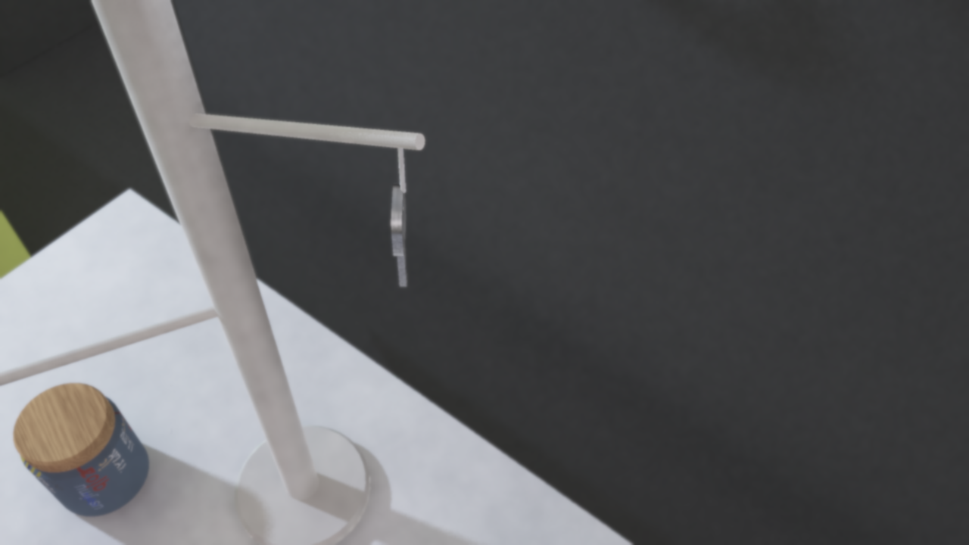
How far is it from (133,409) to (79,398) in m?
0.10

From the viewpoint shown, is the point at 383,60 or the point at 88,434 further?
the point at 383,60

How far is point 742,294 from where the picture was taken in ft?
1.83

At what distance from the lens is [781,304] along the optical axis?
542mm

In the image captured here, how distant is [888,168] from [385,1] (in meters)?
0.35

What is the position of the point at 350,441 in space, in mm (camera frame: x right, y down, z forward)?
(-108, 137, 668)

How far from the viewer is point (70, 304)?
0.75 meters

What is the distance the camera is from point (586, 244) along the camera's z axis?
2.067ft

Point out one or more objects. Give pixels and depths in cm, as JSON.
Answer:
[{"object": "key", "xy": [399, 232], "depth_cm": 29.2}]

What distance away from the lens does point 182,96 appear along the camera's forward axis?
0.32m

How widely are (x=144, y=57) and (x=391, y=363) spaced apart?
2.485 feet

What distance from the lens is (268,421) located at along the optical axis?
20.94 inches

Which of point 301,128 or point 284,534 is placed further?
point 284,534

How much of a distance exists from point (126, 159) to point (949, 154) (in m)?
2.01

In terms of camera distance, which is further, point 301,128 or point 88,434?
point 88,434

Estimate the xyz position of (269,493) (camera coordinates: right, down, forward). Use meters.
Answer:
(-0.166, 0.171, 0.638)

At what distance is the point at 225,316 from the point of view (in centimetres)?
43.6

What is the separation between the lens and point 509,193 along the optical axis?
649mm
